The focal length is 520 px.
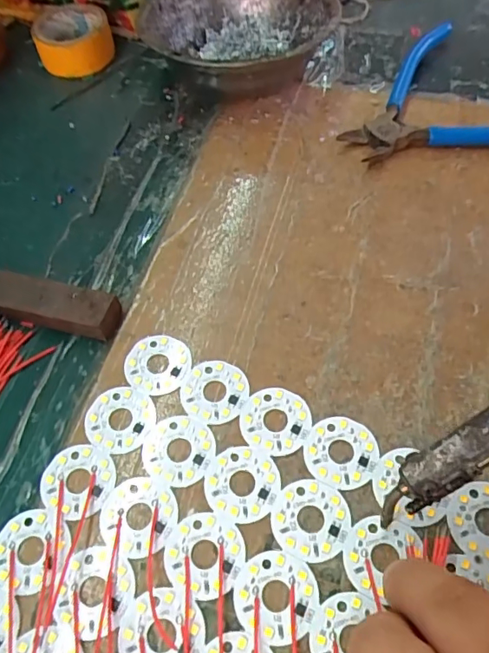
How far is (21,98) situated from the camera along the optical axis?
36.6cm

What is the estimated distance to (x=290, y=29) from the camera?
0.370 m

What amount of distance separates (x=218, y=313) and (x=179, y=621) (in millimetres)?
135

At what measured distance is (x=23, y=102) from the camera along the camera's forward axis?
0.361 m

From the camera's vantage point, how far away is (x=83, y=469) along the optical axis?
21.8 cm

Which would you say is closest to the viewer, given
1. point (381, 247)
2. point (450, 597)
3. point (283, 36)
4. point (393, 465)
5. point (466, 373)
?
point (450, 597)

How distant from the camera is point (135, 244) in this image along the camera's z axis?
0.945ft

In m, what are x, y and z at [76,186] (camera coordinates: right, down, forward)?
(-0.102, -0.085, 0.316)

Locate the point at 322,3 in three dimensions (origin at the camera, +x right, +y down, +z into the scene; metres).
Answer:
(0.052, -0.212, 0.343)

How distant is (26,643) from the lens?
0.184m

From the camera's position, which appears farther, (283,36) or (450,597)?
(283,36)

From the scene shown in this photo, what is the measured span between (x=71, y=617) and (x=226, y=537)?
0.208ft

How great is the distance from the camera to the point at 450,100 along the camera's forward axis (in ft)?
1.121

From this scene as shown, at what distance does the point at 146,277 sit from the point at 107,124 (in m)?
0.136

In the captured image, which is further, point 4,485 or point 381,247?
point 381,247

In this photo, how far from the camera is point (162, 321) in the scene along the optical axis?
0.256 m

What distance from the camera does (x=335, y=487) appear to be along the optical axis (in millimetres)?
208

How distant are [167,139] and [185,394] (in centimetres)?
18.3

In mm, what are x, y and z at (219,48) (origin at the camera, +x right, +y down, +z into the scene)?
(-17, -194, 365)

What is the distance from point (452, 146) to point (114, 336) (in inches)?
9.00

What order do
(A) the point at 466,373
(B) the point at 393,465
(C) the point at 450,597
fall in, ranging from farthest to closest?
1. (A) the point at 466,373
2. (B) the point at 393,465
3. (C) the point at 450,597

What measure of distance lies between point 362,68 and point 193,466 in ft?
0.990

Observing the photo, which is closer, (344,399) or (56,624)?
(56,624)
